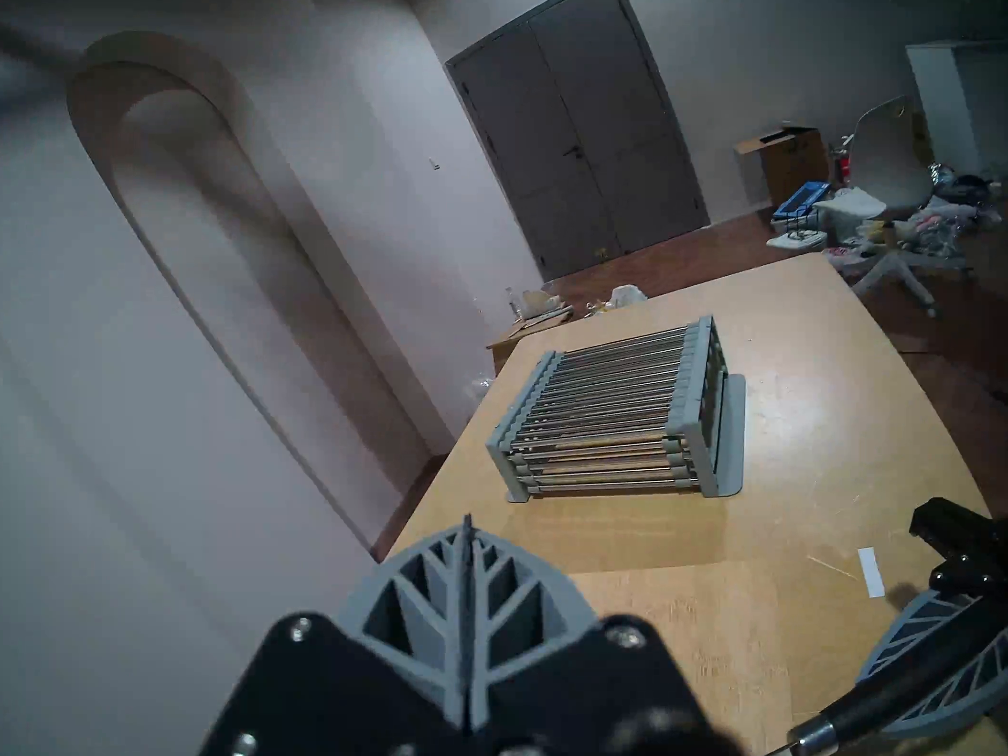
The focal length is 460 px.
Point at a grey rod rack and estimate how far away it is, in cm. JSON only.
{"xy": [614, 425], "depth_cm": 45.0}
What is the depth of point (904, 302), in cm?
168.7
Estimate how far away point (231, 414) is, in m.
1.41
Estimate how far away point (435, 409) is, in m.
2.31
